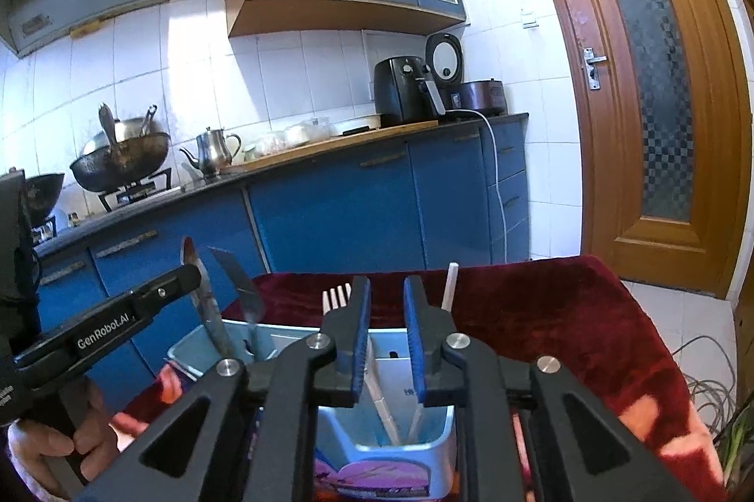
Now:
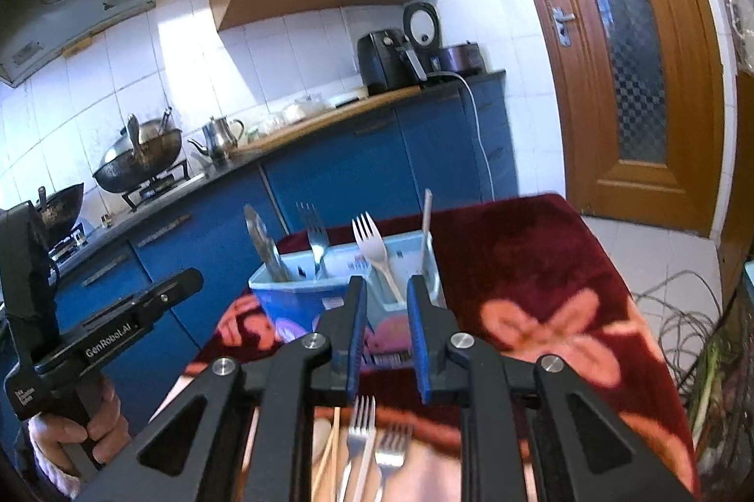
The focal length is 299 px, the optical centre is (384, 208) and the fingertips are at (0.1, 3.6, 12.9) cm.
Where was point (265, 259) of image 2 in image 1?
[203, 320]
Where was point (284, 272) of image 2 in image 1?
[224, 340]
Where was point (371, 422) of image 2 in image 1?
out of view
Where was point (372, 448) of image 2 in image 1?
out of view
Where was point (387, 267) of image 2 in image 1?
[373, 374]
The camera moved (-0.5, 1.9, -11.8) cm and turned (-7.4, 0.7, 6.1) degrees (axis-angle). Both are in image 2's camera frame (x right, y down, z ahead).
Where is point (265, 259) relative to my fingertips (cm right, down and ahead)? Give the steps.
Same point in image 1: (203, 320)
Lens distortion: too large to triangulate
Estimated depth: about 31.9 cm
Right of the camera: about -13.6 cm
Down from the camera: about 5.8 cm
Offset = (right, down, depth) - fingertips = (-13.6, 5.8, 31.9) - (0.1, 3.6, 12.9) = (-13.7, 2.2, 19.0) cm
Would the fingertips close on that exact spot? no
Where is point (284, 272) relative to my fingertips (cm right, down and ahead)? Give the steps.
Same point in image 1: (224, 340)
Lens distortion: too large to triangulate
Estimated depth: about 32.6 cm
Right of the camera: about -11.6 cm
Down from the camera: about 7.3 cm
Offset = (right, down, depth) - fingertips = (-11.6, 7.3, 32.6) - (0.1, 3.6, 12.9) = (-11.7, 3.7, 19.7) cm
Would the fingertips close on that exact spot? no
